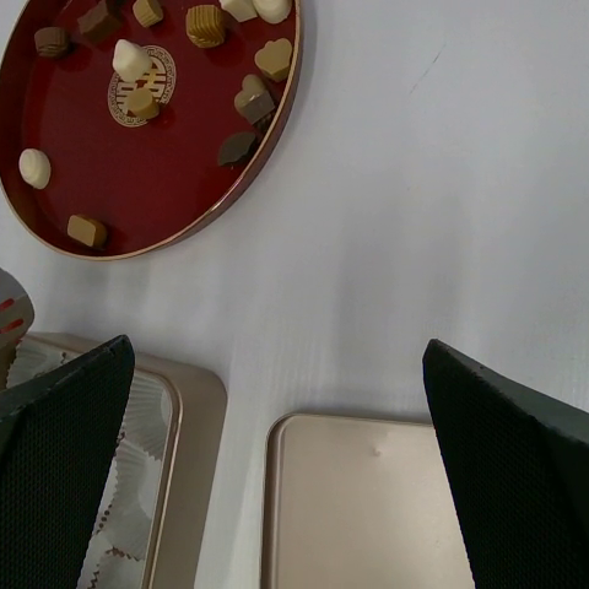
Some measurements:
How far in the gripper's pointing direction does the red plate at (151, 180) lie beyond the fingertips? 0.230 m.
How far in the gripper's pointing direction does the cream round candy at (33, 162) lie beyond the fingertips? 0.275 m.
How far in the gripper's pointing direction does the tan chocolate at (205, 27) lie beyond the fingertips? 0.293 m.
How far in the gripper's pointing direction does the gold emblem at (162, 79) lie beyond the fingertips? 0.300 m.
